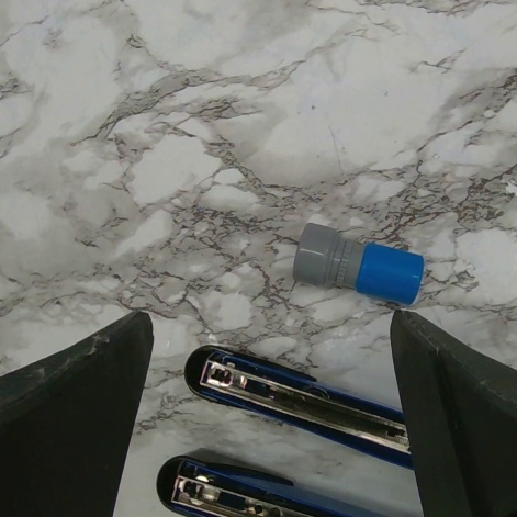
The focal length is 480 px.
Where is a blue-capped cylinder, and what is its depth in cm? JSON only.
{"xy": [378, 269], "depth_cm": 24.0}
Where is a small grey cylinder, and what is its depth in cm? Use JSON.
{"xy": [328, 255], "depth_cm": 24.1}
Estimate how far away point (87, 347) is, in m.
0.110
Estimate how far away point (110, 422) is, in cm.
11.3
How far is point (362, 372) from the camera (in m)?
0.258
